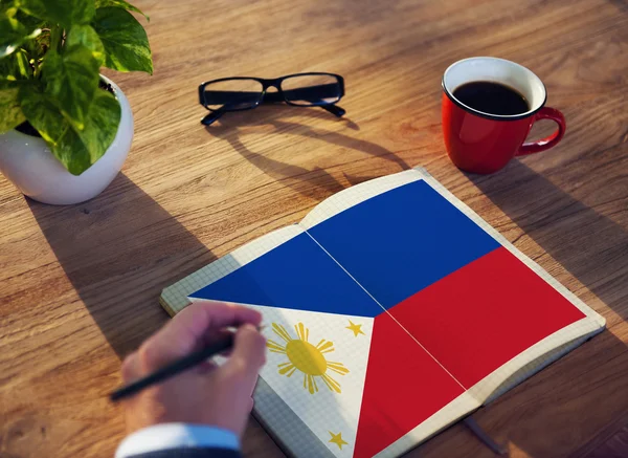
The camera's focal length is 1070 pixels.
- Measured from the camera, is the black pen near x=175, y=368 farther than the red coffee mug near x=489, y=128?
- no
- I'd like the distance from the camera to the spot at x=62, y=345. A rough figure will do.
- It's 79 centimeters away.
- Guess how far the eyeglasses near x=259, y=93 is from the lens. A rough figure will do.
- The eyeglasses near x=259, y=93 sits about 98 centimeters away.
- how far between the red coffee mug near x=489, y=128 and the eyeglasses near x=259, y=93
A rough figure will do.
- Roughly 22 centimeters.
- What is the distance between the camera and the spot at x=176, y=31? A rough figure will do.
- Its depth is about 104 centimeters.
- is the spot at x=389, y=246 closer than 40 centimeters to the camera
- no
